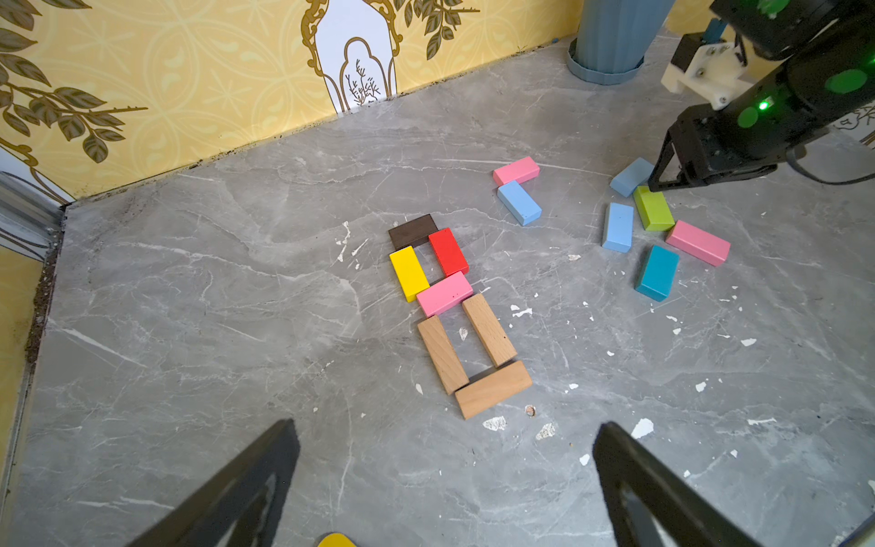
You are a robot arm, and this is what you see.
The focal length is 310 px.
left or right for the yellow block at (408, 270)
Left

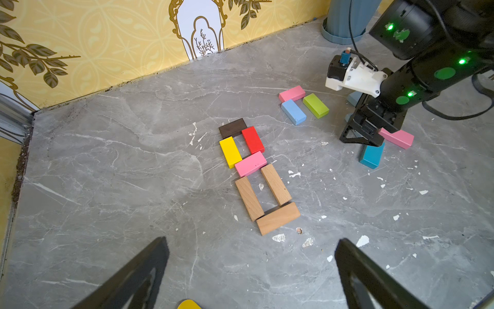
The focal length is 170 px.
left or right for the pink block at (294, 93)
Right

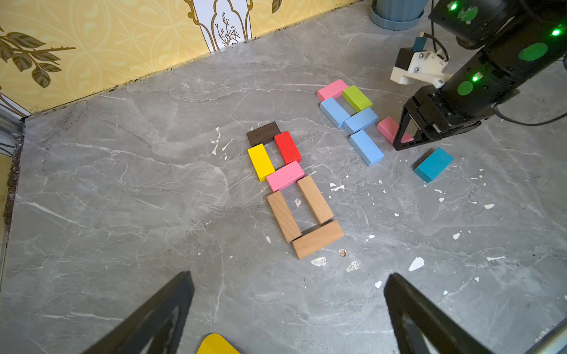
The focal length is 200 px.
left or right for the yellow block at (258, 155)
Left

